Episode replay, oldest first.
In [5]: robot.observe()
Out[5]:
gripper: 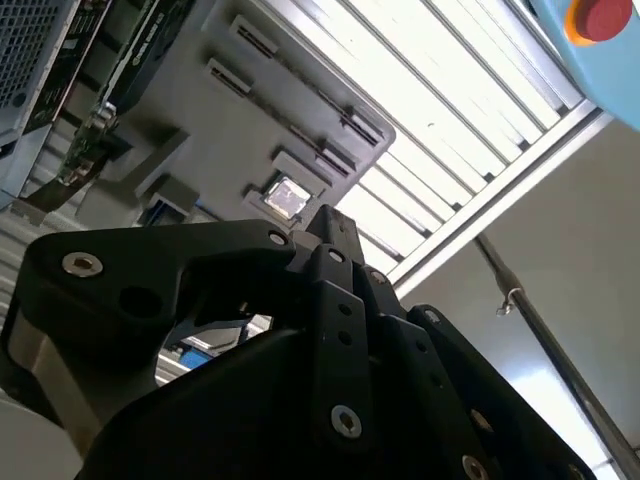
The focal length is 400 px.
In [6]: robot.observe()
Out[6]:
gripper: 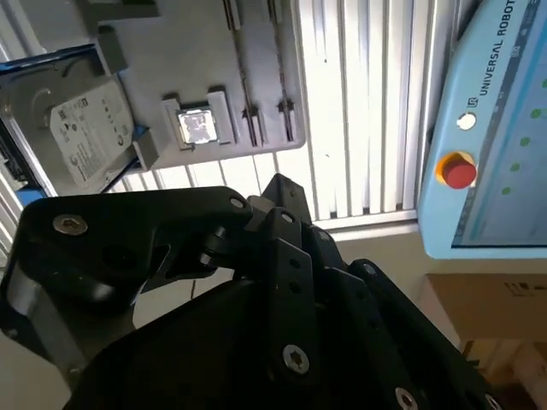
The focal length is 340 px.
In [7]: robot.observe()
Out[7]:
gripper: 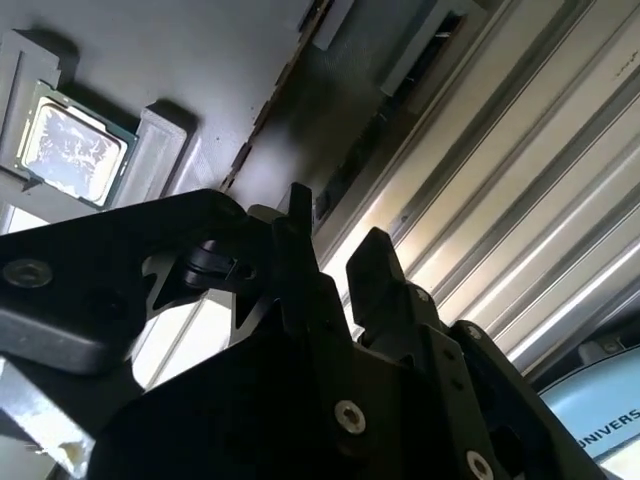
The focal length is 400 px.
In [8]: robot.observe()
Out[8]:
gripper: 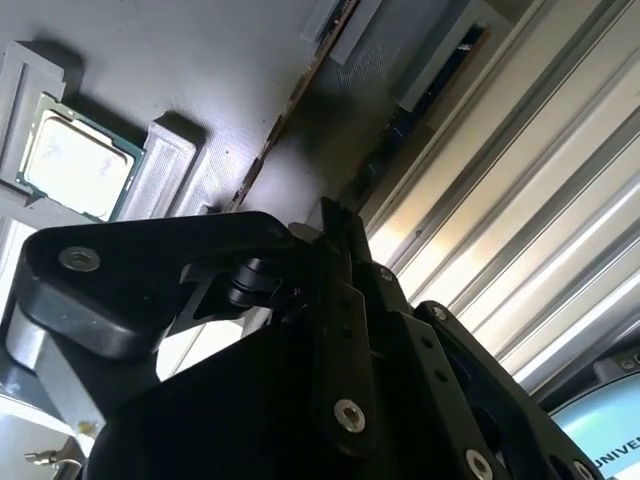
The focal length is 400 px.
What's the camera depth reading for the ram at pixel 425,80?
0.125 m.
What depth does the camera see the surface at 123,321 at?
0.067 m.
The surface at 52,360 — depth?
0.066 m.
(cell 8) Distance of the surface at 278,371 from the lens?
0.076 m.
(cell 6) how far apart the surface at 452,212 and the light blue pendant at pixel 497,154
0.073 m.
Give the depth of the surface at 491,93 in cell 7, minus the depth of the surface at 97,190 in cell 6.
-0.119 m.
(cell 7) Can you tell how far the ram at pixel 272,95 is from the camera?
0.145 m.
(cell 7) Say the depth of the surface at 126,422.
0.056 m.
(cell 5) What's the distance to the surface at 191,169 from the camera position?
0.360 m.
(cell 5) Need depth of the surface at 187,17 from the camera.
0.265 m.
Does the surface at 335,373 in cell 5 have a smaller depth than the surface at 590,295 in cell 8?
Yes.
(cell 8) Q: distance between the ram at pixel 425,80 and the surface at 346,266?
0.065 m.
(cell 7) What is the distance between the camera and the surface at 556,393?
0.193 m.
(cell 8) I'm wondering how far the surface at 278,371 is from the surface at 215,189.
0.097 m.
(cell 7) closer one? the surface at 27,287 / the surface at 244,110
The surface at 27,287.
